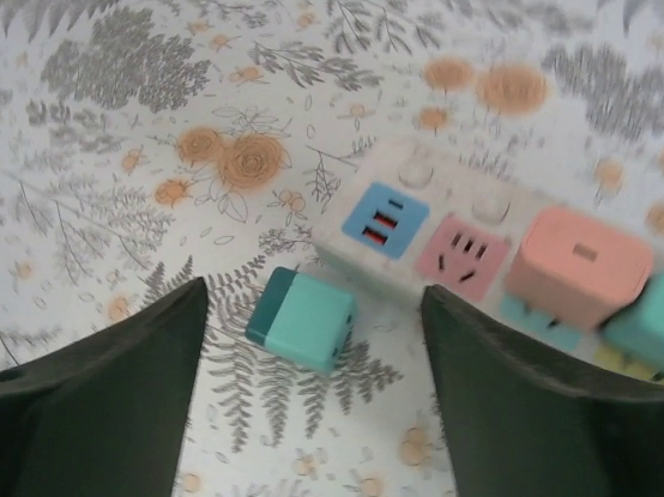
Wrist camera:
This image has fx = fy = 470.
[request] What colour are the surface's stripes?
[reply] No stripes; it's a floral pattern.
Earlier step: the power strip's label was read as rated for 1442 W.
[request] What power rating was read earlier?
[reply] The power strip's rating was read as 1442 W.
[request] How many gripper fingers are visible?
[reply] Two
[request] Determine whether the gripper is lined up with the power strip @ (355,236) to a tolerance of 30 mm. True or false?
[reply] false
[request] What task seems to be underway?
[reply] The gripper seems to be about to pick up the loose teal cube, perhaps to plug it into the power strip.
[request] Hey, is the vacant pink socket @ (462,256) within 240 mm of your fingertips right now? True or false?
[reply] true
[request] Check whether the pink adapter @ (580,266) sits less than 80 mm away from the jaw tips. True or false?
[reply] false
